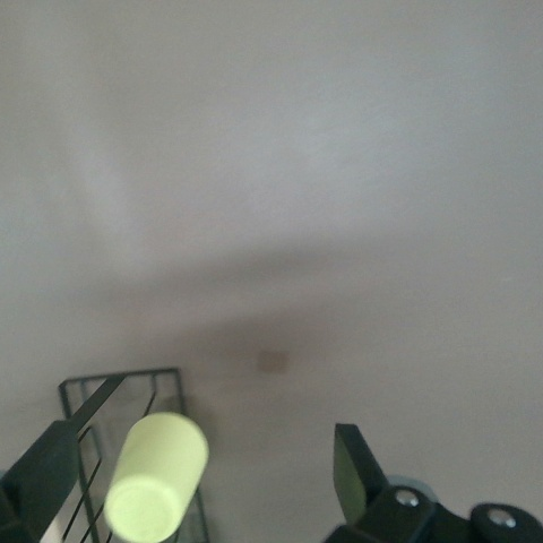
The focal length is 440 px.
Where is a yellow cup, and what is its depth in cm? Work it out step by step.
Position in the image: (156, 475)
Opposite edges: (117, 464), (195, 494)
Size in the image = √((195 - 117)² + (494 - 464)²) = 84 px
Physical size ≈ 5.7 cm
Depth = focal length · physical size / size in the image = 440 · 5.7 / 84 = 29.9 cm
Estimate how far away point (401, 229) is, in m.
0.414
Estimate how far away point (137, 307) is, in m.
0.450
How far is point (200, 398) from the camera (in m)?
0.460
